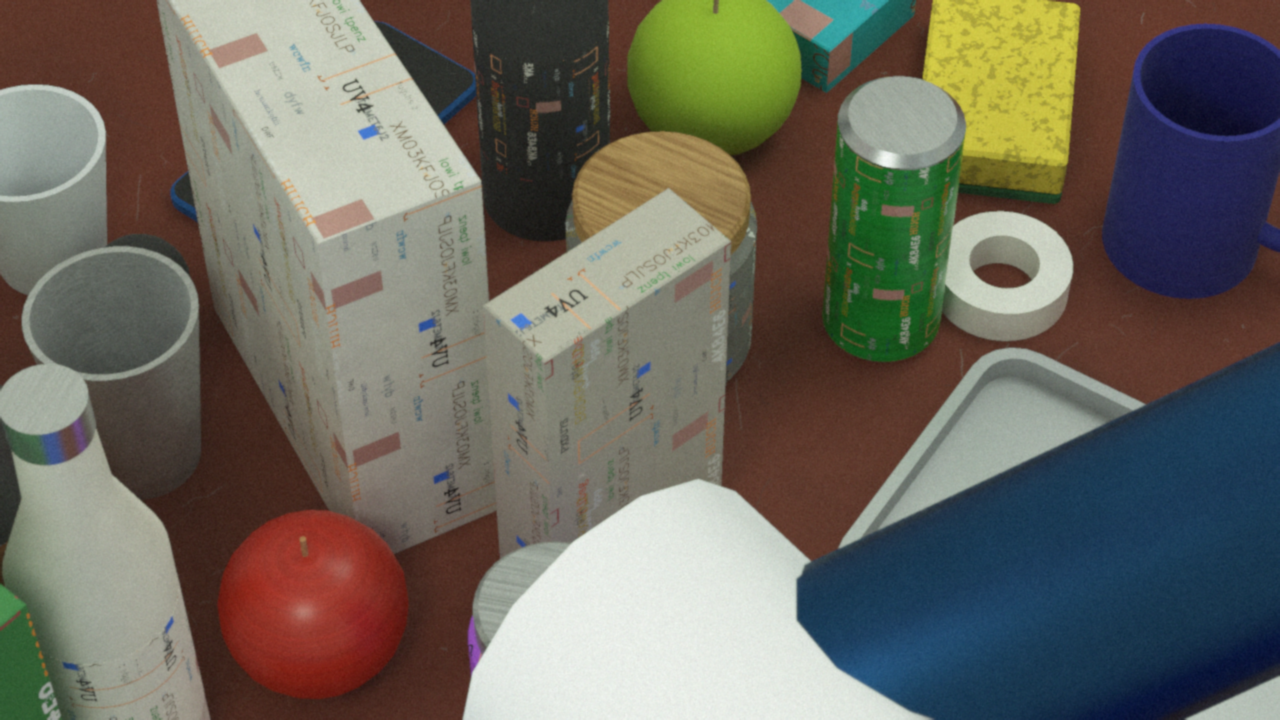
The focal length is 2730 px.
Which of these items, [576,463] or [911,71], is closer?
[576,463]

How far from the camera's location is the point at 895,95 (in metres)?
1.136

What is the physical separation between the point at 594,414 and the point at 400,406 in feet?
0.287

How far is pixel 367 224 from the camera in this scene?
0.994m

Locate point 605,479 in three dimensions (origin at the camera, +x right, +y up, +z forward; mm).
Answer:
(-14, -47, 1078)

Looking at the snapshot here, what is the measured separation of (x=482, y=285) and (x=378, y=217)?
7.0cm

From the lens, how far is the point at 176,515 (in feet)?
3.823

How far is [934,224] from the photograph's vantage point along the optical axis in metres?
1.149

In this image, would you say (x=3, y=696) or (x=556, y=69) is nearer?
(x=3, y=696)

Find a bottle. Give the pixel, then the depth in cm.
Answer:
[92, 564], 95.2 cm

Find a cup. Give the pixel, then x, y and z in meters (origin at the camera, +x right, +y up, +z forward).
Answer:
[123, 333], at (-0.220, 0.011, 1.165)

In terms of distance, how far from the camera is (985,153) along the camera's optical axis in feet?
4.136

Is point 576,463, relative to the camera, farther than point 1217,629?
Yes

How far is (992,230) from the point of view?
1.243 metres

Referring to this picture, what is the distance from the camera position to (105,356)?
3.837 ft

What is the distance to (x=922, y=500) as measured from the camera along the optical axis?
116.7 cm

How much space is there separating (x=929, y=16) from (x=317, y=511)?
445 millimetres

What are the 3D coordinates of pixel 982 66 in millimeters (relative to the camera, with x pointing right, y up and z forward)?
(162, 139, 1295)

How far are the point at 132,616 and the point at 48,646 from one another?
0.034 meters
